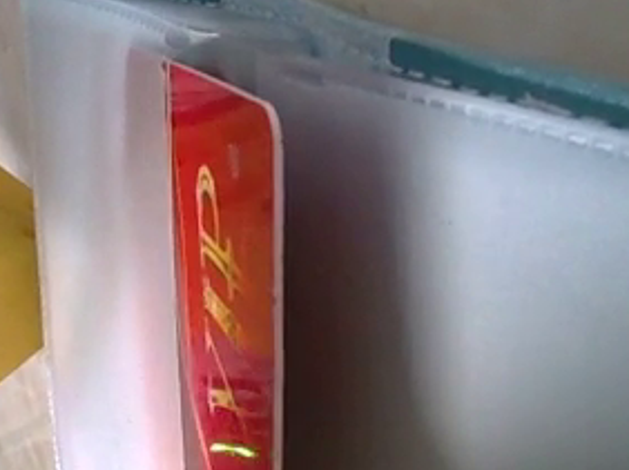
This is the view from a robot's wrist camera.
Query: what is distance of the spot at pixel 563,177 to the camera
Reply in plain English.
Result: The camera's distance to the spot at pixel 563,177 comes out to 71 mm.
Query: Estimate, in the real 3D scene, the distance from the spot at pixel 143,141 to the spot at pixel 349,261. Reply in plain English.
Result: Going straight from the spot at pixel 143,141 to the spot at pixel 349,261 covers 38 mm.
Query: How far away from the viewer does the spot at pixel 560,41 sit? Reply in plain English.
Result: The spot at pixel 560,41 lies at roughly 75 mm from the camera.
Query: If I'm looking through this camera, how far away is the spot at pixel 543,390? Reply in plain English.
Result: Seen from the camera, the spot at pixel 543,390 lies at a depth of 76 mm.
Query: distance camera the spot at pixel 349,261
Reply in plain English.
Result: The range from the camera to the spot at pixel 349,261 is 95 mm.
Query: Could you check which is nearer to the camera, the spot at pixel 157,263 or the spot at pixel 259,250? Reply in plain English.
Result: Of the spot at pixel 157,263 and the spot at pixel 259,250, the lower depth value goes to the spot at pixel 259,250.
